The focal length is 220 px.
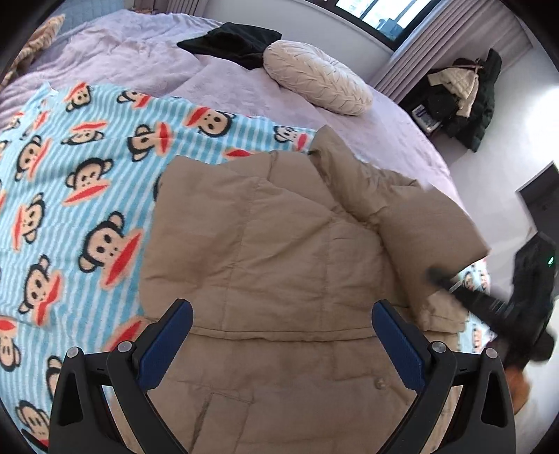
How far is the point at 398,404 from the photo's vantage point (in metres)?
0.184

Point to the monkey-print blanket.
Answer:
(70, 196)

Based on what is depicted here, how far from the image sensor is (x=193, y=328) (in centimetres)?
16.7

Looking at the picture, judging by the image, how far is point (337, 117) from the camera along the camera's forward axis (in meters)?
0.503

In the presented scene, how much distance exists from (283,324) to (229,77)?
539 mm

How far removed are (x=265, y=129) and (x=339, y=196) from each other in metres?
0.169

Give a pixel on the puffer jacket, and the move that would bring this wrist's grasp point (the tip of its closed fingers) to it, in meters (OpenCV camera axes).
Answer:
(280, 265), offset (-0.001, -0.008, 0.082)

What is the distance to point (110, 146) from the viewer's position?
0.684 feet

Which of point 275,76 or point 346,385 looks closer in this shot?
point 346,385

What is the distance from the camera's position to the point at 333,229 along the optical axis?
0.848 ft

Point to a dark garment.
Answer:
(231,42)

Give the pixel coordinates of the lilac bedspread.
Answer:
(140, 59)

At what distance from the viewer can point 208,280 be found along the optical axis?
0.188m

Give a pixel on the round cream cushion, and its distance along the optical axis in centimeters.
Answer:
[314, 82], 43.0 centimeters

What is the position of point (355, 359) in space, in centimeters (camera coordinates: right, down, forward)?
(8.5, 13.8, 20.7)

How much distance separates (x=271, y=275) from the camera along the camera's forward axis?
20.6 centimetres

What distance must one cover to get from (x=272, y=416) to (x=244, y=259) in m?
0.154

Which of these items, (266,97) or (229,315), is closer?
(229,315)

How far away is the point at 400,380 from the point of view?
20.9cm

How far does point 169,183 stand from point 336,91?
482 millimetres

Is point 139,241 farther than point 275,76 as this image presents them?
No

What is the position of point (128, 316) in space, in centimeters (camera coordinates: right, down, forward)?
(-15.0, 7.6, 16.1)
